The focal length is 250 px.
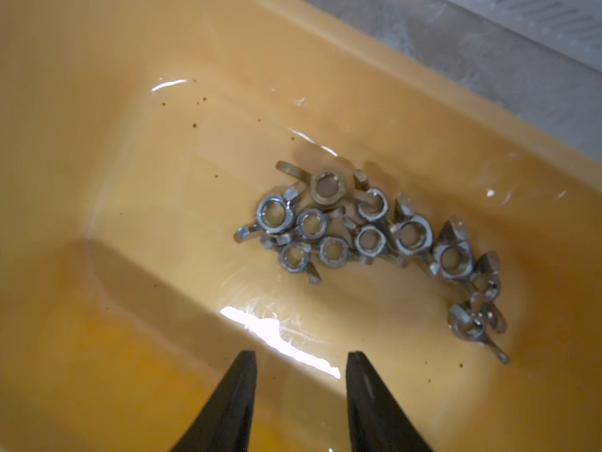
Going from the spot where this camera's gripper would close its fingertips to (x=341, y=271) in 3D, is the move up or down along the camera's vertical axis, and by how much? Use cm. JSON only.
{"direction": "up", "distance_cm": 2.7}

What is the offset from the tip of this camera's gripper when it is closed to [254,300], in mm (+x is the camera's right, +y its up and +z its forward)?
(-26, 12, 45)

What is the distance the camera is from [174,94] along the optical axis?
0.448ft

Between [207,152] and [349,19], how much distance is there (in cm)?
9.7

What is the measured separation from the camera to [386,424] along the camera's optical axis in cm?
6.3

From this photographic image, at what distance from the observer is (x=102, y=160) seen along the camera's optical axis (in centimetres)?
13.8

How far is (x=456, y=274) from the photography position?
12.4cm

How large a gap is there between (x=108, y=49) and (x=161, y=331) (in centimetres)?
13.4

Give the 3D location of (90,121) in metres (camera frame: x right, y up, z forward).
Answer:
(-0.103, 0.048, 0.124)

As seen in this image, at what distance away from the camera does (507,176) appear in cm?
7.9

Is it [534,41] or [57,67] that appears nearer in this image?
[57,67]

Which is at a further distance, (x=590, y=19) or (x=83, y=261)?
(x=83, y=261)

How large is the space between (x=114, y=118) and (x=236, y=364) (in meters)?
0.131

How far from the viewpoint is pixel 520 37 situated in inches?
4.80

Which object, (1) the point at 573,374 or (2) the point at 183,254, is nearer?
(1) the point at 573,374

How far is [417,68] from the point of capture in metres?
0.065

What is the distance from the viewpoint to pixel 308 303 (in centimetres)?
13.9

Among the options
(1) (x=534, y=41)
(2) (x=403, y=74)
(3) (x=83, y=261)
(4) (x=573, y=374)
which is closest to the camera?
(2) (x=403, y=74)

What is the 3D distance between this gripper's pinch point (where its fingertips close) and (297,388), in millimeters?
57

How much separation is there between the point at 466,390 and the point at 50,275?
0.728ft

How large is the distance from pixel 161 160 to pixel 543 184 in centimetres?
16.2

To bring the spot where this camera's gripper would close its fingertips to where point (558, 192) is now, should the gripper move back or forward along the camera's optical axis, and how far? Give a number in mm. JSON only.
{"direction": "back", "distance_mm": 24}

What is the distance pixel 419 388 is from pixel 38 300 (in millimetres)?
196

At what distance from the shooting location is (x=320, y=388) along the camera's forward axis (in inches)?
5.52

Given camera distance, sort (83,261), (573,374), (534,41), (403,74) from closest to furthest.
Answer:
(403,74) → (573,374) → (534,41) → (83,261)

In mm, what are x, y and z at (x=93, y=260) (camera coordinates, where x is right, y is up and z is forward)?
(-119, -18, 146)

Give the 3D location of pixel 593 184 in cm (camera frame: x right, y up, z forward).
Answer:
(7.3, 1.0, 6.3)
